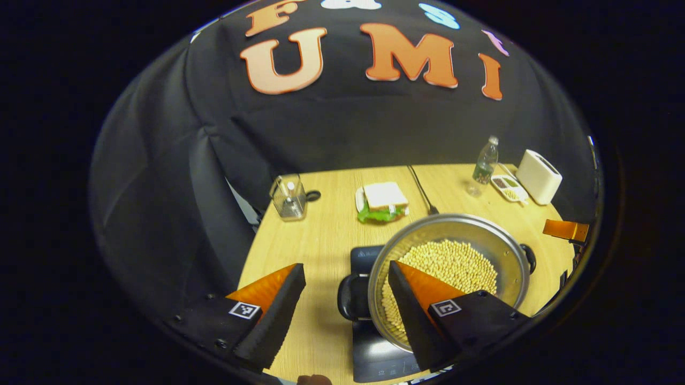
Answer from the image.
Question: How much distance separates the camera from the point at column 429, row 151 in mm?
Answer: 634 millimetres

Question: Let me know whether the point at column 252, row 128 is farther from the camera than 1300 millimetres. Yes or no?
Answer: no

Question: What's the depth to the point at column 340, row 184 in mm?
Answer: 641 millimetres

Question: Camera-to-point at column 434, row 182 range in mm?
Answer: 595 millimetres

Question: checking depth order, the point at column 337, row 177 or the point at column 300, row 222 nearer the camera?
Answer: the point at column 300, row 222

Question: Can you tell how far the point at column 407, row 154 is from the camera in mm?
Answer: 659 millimetres

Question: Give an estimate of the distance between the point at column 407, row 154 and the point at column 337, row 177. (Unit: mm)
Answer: 312 millimetres

